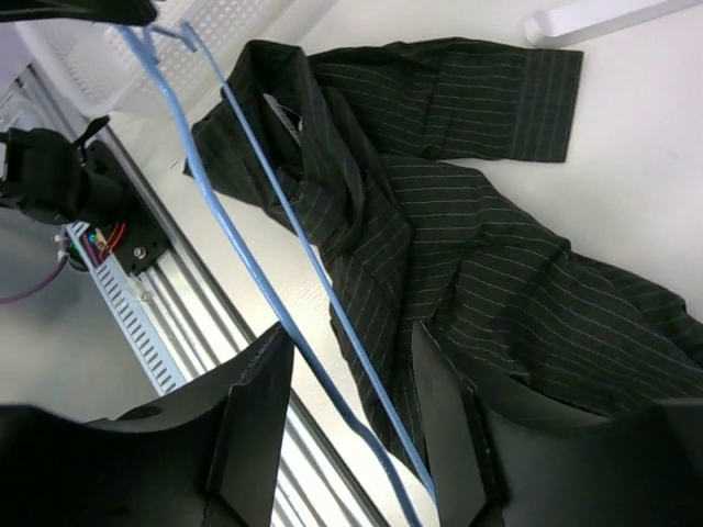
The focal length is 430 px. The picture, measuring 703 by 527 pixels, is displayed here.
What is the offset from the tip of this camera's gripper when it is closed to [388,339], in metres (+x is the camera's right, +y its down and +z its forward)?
(0.030, 0.043, 0.227)

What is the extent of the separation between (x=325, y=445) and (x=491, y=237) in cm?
26.0

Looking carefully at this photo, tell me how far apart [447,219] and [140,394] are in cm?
41.1

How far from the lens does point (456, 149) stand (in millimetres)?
427

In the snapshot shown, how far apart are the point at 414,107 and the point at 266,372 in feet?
1.291

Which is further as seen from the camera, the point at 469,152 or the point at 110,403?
the point at 110,403

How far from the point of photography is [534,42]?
409 millimetres

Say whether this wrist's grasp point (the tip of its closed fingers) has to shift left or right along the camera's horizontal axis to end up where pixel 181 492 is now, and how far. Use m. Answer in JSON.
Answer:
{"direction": "left", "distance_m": 0.022}

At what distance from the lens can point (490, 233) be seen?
356 millimetres

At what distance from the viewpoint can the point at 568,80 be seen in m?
0.401

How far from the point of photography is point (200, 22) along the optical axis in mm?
446

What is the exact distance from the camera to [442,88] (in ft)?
1.437

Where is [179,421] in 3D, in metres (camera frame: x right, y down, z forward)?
(-0.026, 0.023, 0.064)

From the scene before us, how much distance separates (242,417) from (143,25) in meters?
0.109

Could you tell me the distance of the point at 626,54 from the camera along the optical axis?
39.5 centimetres

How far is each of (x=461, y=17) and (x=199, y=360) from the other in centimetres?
47.1

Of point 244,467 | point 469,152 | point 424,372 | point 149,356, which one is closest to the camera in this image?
point 244,467

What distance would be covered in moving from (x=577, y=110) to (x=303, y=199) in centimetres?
27.4

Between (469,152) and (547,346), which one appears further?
(469,152)

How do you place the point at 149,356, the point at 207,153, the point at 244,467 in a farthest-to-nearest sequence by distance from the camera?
the point at 149,356
the point at 207,153
the point at 244,467

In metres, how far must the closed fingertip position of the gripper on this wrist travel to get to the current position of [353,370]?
0.245

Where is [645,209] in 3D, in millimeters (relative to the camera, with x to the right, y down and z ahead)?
(254, -52, 373)

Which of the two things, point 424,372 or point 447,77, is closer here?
point 424,372

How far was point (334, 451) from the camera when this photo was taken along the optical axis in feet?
1.409

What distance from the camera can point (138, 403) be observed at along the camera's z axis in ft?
1.663

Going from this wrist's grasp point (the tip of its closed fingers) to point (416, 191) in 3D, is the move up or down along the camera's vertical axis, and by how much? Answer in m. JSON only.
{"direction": "up", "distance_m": 0.087}

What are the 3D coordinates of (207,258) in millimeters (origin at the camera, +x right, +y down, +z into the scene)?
(-173, -11, 499)
